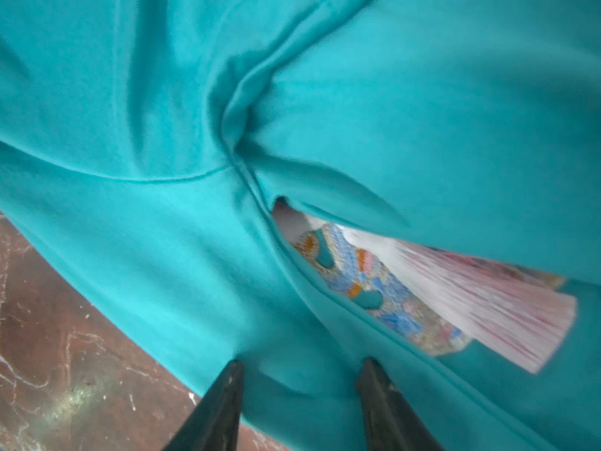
Estimate the depth separation of the surface at (x=11, y=148) relative to the surface at (x=469, y=350). Give it in mm. Answer in a sentence.
The additional distance from the camera to the surface at (x=11, y=148), beyond the surface at (x=469, y=350), is 24 mm.
Find which of the surface at (x=350, y=198) and the surface at (x=122, y=375) lies farther from the camera. Answer in a sentence.
Between the surface at (x=350, y=198) and the surface at (x=122, y=375), the greater distance from the camera belongs to the surface at (x=122, y=375).
What's the camera depth reading for the surface at (x=415, y=429) in mm? Answer in a sentence.
The z-distance from the camera to the surface at (x=415, y=429) is 62 mm.
What's the spatial distance between the surface at (x=415, y=429) and the surface at (x=469, y=350) in mm? Answer in a sentence.
In the real scene, the surface at (x=415, y=429) and the surface at (x=469, y=350) are separated by 38 mm, point to point.
The surface at (x=58, y=121) or the surface at (x=492, y=146), which one's closer? Answer in a sentence.
For the surface at (x=492, y=146) versus the surface at (x=58, y=121), closer to the camera is the surface at (x=492, y=146).
How much is the distance from the surface at (x=122, y=375) to the surface at (x=492, y=146) in mm? Answer in a sentence.
The distance separating the surface at (x=122, y=375) and the surface at (x=492, y=146) is roughly 186 mm.
